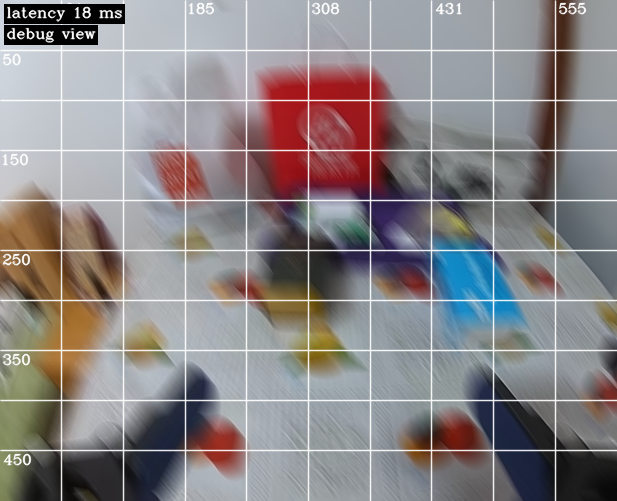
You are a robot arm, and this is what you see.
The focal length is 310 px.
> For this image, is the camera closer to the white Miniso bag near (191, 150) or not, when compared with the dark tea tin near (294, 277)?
No
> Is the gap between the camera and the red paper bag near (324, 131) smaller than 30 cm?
No
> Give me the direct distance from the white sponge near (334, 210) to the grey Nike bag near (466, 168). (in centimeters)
Just about 30.5 cm.
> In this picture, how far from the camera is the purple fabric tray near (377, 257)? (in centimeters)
The depth is 46.9 cm.
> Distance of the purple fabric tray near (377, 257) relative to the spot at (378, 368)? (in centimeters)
Estimated: 18.7 cm.
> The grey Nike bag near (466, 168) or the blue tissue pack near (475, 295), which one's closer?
Closer: the blue tissue pack
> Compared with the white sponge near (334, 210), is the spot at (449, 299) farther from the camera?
No
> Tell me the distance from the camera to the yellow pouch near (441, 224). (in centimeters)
Its depth is about 49.7 cm.
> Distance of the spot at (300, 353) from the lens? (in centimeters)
Somewhere near 36.1 cm.
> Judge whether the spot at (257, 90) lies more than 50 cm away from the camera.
Yes
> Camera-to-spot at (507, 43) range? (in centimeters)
54.1 cm.
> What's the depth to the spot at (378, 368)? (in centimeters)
It's roughly 33.2 cm from the lens.
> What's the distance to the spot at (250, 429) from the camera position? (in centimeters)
About 28.1 cm.
